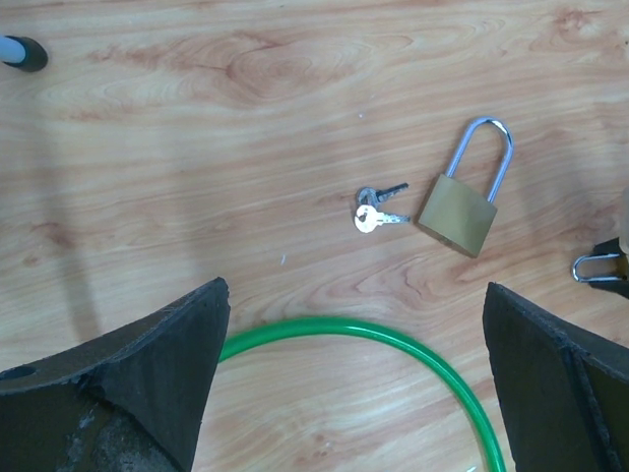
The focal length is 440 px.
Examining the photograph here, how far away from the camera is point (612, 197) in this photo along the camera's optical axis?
14.87 inches

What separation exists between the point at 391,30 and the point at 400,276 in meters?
0.198

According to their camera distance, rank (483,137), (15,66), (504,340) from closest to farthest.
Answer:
(504,340)
(15,66)
(483,137)

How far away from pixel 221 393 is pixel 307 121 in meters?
0.202

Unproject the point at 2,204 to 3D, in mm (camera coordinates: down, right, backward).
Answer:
(-19, -191, -290)

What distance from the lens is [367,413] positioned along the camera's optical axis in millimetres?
319

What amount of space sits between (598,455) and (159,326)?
9.3 centimetres

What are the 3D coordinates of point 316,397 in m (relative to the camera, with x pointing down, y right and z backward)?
(0.115, 0.002, -0.313)

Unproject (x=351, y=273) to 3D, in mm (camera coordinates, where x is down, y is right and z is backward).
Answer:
(28, 28, -326)

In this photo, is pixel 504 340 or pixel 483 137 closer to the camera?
pixel 504 340

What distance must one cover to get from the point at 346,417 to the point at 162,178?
0.693ft

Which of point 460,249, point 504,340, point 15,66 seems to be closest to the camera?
point 504,340

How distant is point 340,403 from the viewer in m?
0.316

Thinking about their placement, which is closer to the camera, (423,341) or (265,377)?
(265,377)

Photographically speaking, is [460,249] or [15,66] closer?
[15,66]

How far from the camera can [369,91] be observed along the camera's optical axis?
0.342m

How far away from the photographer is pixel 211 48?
0.323 m

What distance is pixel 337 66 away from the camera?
339 mm

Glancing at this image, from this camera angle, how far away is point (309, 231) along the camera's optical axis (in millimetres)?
323

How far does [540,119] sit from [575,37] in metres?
0.095

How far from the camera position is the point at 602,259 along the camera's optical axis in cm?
35.9

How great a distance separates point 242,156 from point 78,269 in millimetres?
128

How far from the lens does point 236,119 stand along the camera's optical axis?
0.321 metres
